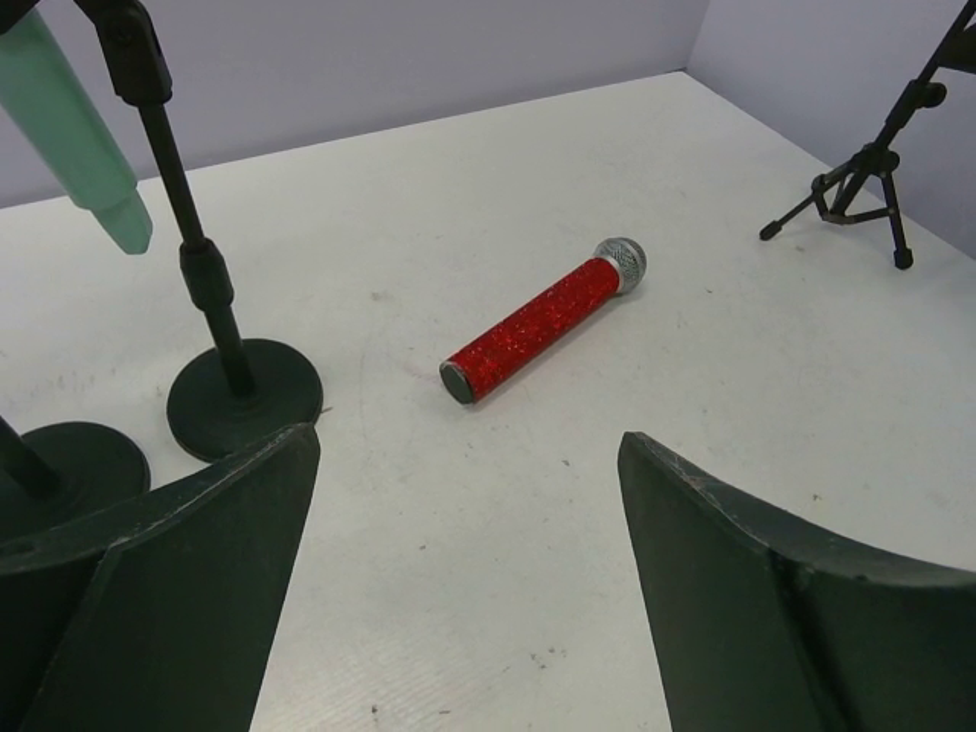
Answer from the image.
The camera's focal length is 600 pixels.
Could you estimate how far the mint green microphone at pixel (46, 99) is from the fingertips of the gripper? Use a full sentence. From the end effector fingertips to the mint green microphone at pixel (46, 99) it is 9.7 inches.
how much to nudge the hand left or right for the glittery red microphone at pixel (499, 351)
Use a full sentence. Seen from the wrist camera, the glittery red microphone at pixel (499, 351) is offset from the fingertips by 0.5 inches right.
What forward advance puts the fingertips level with the glittery red microphone at pixel (499, 351)? Use a full sentence. The glittery red microphone at pixel (499, 351) lies ahead of the gripper tips, along the gripper axis, by 8.9 inches.
